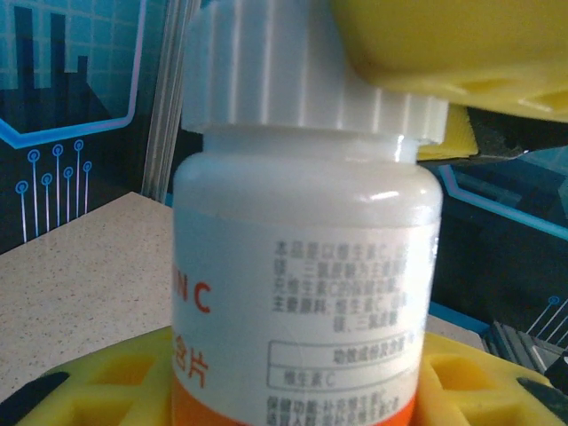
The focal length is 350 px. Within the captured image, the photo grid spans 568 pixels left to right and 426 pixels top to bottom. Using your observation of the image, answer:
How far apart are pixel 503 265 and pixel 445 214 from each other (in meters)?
0.140

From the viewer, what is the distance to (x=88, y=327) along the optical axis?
390 millimetres

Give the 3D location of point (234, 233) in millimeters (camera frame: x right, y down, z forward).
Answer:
(-7, 3, 48)

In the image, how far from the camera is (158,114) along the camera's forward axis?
2.120ft

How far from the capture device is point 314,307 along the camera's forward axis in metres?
0.047

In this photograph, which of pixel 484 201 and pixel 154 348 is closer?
pixel 154 348

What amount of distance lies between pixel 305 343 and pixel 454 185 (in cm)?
61.3

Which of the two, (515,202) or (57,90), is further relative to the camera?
(515,202)

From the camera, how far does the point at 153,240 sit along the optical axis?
569 millimetres

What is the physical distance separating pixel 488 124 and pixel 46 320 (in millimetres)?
455

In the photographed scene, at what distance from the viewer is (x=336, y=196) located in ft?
0.151

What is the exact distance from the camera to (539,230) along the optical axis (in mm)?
575

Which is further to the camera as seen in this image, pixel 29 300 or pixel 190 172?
pixel 29 300

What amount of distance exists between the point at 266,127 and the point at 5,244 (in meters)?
0.542

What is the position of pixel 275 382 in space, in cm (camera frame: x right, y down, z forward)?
(-0.1, 2.4, 4.9)

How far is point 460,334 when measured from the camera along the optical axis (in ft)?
1.934

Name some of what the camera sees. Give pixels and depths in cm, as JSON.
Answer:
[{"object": "white ribbed round cap", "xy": [284, 74], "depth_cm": 4.5}, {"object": "small white plastic bottle", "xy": [302, 223], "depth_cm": 4.6}]

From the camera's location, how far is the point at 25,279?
422mm
